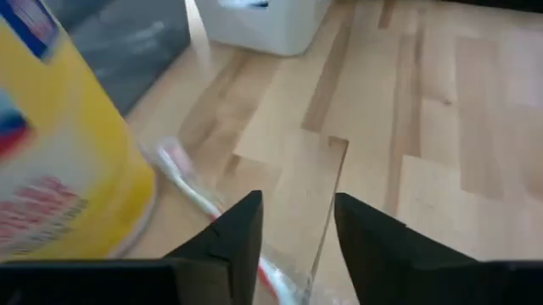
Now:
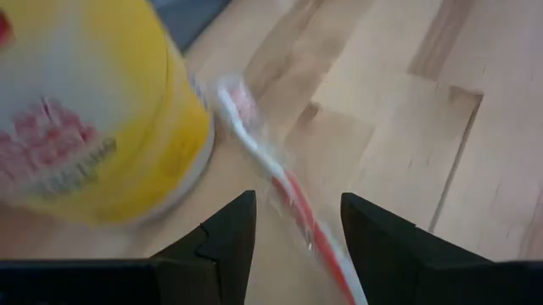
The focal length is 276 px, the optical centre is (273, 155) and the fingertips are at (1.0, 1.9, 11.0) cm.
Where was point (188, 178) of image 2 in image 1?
[139, 224]
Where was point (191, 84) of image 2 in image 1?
[138, 148]
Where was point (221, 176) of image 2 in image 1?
[165, 219]
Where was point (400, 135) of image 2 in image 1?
[299, 174]
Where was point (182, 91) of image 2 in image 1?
[135, 157]
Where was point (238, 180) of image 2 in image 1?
[180, 220]
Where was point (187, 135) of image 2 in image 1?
[138, 189]
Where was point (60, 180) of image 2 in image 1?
[40, 235]
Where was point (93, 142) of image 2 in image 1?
[71, 203]
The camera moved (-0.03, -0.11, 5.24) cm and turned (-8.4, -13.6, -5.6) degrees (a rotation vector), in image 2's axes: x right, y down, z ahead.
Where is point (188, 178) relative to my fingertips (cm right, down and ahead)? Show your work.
In image 1: (139, 224)
Lens distortion: small
Corrected for the turn = (139, 224) rotated by (8.4, 13.6, 5.6) degrees = (211, 169)
Shift in x = 211 - 188 = 23 px
Pixels from centre = 211 - 273 = -62 px
Depth = (focal length * move right - pixels from centre * move ahead) / shift = (276 * (-0.03) - (-62) * 5.24) / 23 = (-8.28 - (-324.88)) / 23 = 316.6 / 23 = 13.8 cm
Right of the camera = (x - centre x) * depth / focal length = (188 - 273) * 13.8 / 276 = -4.2 cm
Down from the camera = (y - centre y) * depth / focal length = (178 - 155) * 13.8 / 276 = 1.2 cm
Offset = (right, down, depth) - fingertips = (-4.2, 1.2, 13.8) - (1.0, 1.9, 11.0) = (-5.2, -0.7, 2.8) cm
Between the fingers? no
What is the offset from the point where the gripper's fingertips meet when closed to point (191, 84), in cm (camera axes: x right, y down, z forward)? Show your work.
In image 1: (138, 148)
Lens distortion: small
Corrected for the turn = (138, 148) rotated by (8.4, 13.6, 5.6) degrees = (214, 100)
Shift in x = 214 - 191 = 23 px
Pixels from centre = 214 - 273 = -59 px
Depth = (focal length * move right - pixels from centre * move ahead) / shift = (276 * (-0.03) - (-59) * 5.24) / 23 = (-8.28 - (-309.16)) / 23 = 300.88 / 23 = 13.1 cm
Right of the camera = (x - centre x) * depth / focal length = (191 - 273) * 13.1 / 276 = -3.9 cm
Down from the camera = (y - centre y) * depth / focal length = (84 - 155) * 13.1 / 276 = -3.4 cm
Offset = (right, down, depth) - fingertips = (-3.9, -3.4, 13.1) - (1.0, 1.9, 11.0) = (-4.9, -5.3, 2.1) cm
Between the fingers? no
